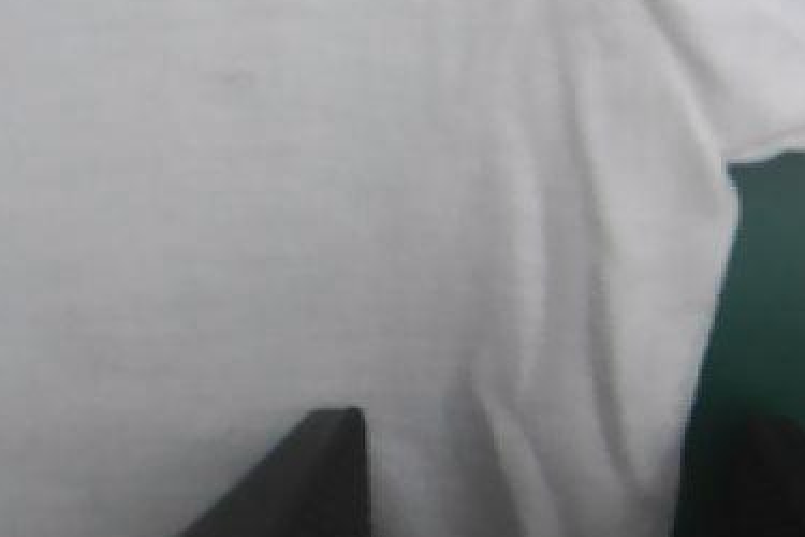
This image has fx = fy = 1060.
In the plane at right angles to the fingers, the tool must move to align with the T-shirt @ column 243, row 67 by three centimetres left and five centimetres up.
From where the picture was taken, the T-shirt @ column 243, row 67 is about twelve centimetres away.
